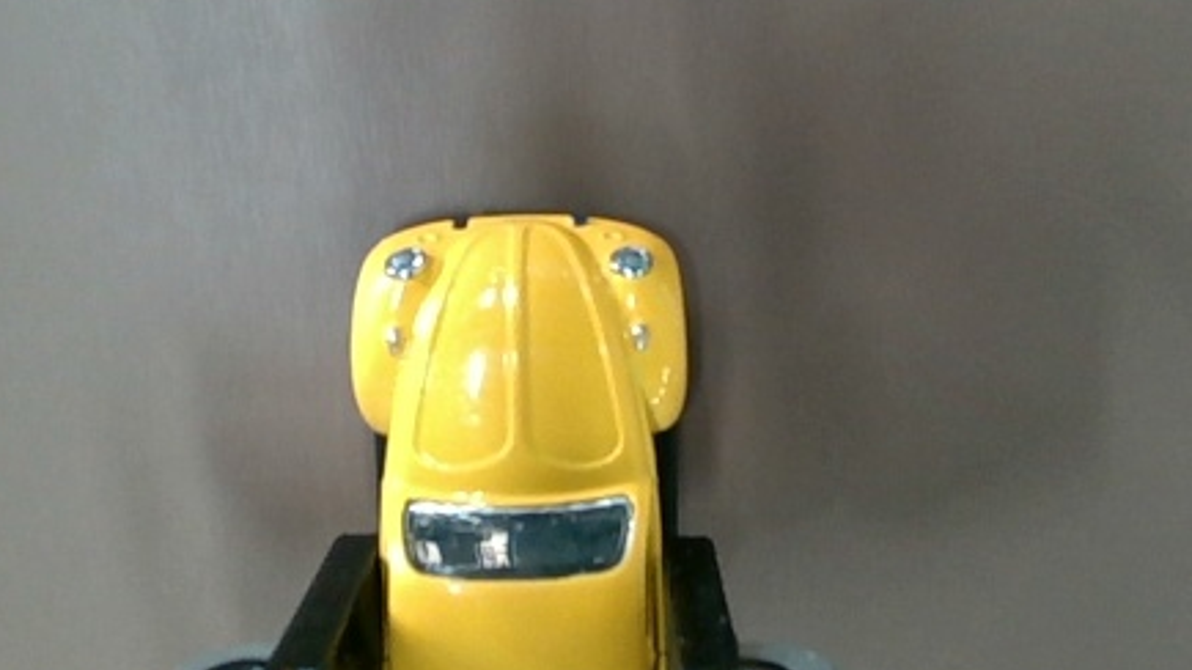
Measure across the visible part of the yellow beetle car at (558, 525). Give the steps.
True span ~ 3.8 cm
Opposite edges: (380, 525), (660, 525)
Apparent span = 660 - 380 = 280 px
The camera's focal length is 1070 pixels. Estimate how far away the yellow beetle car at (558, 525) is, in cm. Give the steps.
Distance from the camera = focal length * true span / apparent span = 1070 * 3.8 / 280 = 14.5 cm
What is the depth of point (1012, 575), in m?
0.175
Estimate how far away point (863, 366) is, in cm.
16.9
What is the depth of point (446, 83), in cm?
16.1
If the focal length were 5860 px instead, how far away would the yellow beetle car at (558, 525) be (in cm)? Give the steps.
Distance from the camera = focal length * true span / apparent span = 5860 * 3.8 / 280 = 79.5 cm
